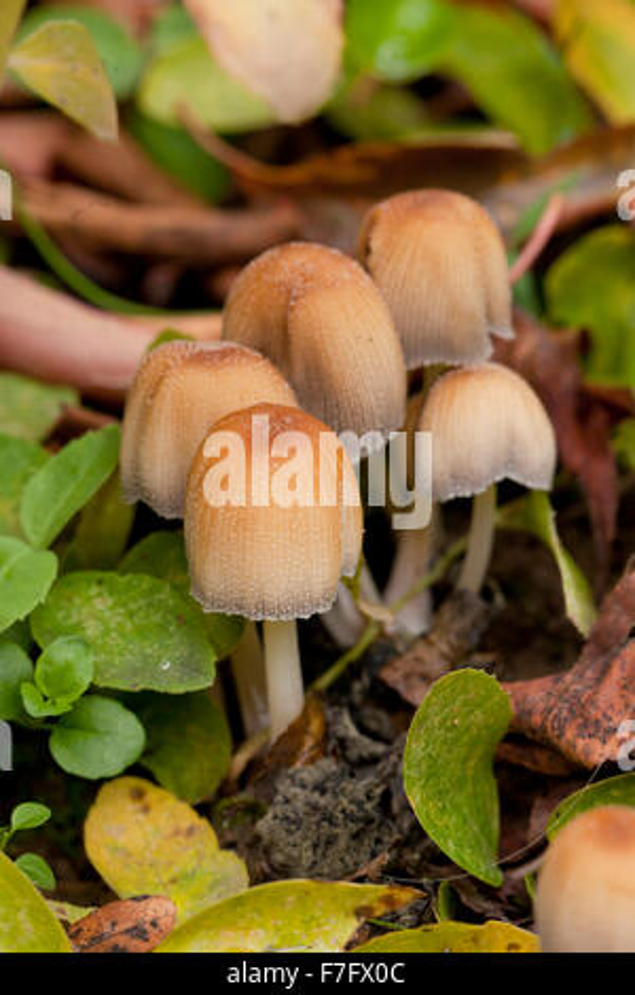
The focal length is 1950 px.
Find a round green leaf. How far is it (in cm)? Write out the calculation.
Pixel: (460, 769)
Opposite edges: (456, 672), (464, 869)
Size in the image = √((464 − 456)² + (869 − 672)²) = 197 px
Real size ≈ 3.1 cm
Distance from the camera = focal length × real size / size in the image = 1950 × 3.1 / 197 = 30.7 cm
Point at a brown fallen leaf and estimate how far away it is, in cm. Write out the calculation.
Pixel: (570, 418)
Opposite edges: (521, 312), (604, 574)
Size in the image = √((604 − 521)² + (574 − 312)²) = 275 px
Real size ≈ 5.3 cm
Distance from the camera = focal length × real size / size in the image = 1950 × 5.3 / 275 = 37.6 cm
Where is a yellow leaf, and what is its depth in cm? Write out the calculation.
Pixel: (286, 917)
Opposite edges: (159, 947), (418, 896)
Size in the image = √((418 − 159)² + (947 − 896)²) = 264 px
Real size ≈ 3.7 cm
Distance from the camera = focal length × real size / size in the image = 1950 × 3.7 / 264 = 27.3 cm
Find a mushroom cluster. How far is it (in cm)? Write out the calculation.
Pixel: (307, 420)
Opposite edges: (214, 610), (477, 204)
Size in the image = √((477 − 214)² + (610 − 204)²) = 484 px
Real size ≈ 7.9 cm
Distance from the camera = focal length × real size / size in the image = 1950 × 7.9 / 484 = 31.8 cm
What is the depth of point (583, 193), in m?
0.452
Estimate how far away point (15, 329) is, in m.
0.406
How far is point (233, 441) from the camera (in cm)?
29.2
